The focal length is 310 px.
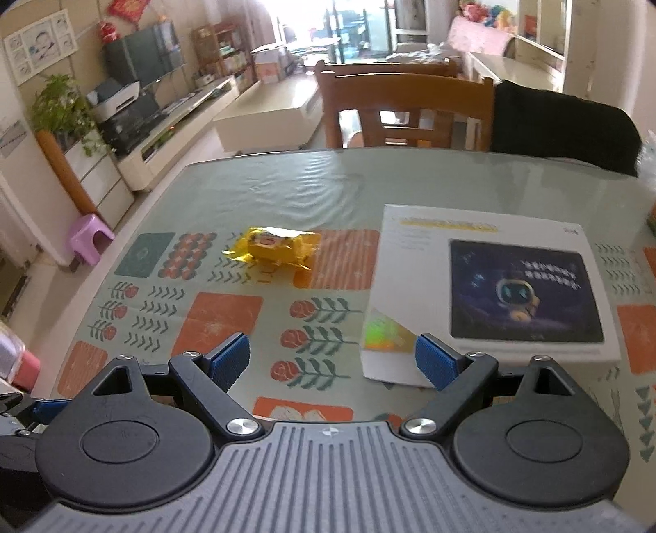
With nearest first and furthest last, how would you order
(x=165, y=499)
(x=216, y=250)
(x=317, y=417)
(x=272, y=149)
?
(x=165, y=499), (x=317, y=417), (x=216, y=250), (x=272, y=149)

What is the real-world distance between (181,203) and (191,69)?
342.5cm

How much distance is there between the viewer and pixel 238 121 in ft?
6.345

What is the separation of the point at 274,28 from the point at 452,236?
168.52 inches

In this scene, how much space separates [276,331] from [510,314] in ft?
0.796

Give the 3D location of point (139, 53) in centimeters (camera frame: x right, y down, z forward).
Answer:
(-183.3, -200.2, 191.8)

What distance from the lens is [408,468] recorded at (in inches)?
1.74

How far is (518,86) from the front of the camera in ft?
1.619

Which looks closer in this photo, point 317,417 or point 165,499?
point 165,499

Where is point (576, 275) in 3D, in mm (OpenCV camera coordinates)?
(246, 12, 235)

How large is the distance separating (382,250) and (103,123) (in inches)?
99.28

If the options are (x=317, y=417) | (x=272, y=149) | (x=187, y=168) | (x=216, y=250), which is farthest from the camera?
(x=272, y=149)

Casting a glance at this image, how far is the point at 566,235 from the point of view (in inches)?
10.57

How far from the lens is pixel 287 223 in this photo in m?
0.448

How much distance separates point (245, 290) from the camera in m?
0.378

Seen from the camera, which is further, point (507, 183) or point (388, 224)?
point (507, 183)

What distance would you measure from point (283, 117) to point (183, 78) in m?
1.954

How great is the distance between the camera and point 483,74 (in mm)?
1139

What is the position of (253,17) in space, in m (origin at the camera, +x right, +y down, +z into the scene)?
(-1.052, -3.278, 2.955)

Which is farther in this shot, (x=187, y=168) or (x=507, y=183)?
(x=187, y=168)

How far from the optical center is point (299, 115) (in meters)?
1.858

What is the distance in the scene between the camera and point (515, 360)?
201 millimetres

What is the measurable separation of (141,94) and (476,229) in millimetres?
2921
